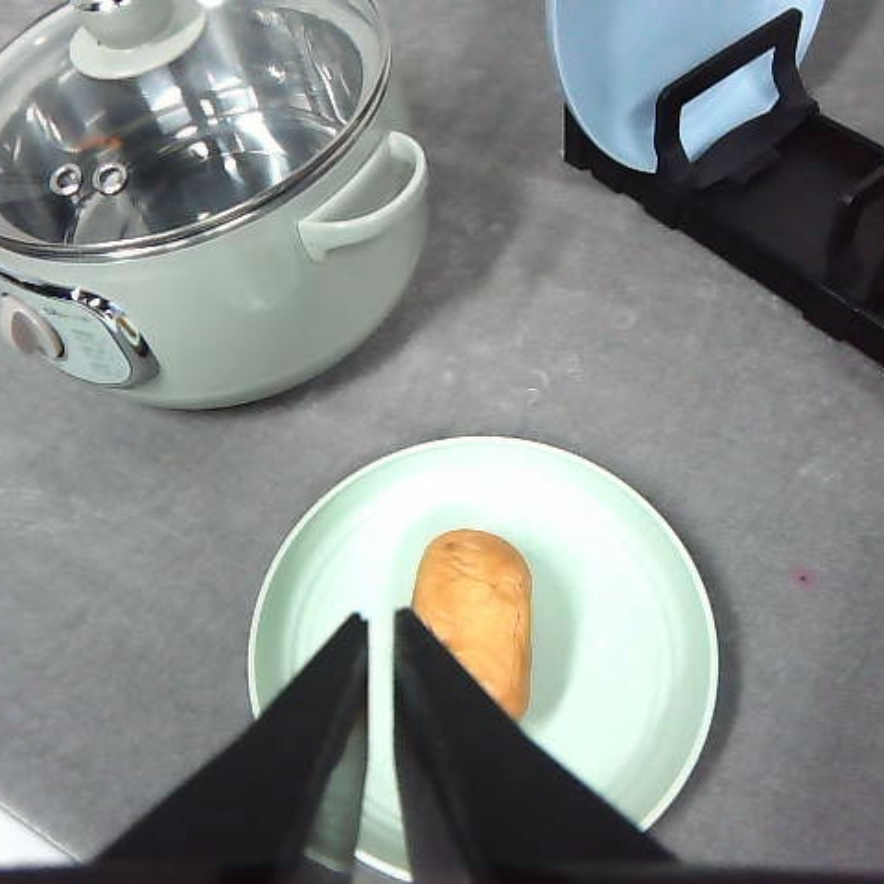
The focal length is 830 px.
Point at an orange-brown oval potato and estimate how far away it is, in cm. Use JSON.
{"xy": [470, 597], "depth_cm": 33.4}
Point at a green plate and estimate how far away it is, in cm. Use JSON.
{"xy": [627, 652], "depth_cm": 36.2}
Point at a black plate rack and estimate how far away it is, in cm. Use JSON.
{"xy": [794, 210], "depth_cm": 48.2}
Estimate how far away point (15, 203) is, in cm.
45.0
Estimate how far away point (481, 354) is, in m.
0.473
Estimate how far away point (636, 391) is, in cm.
44.2
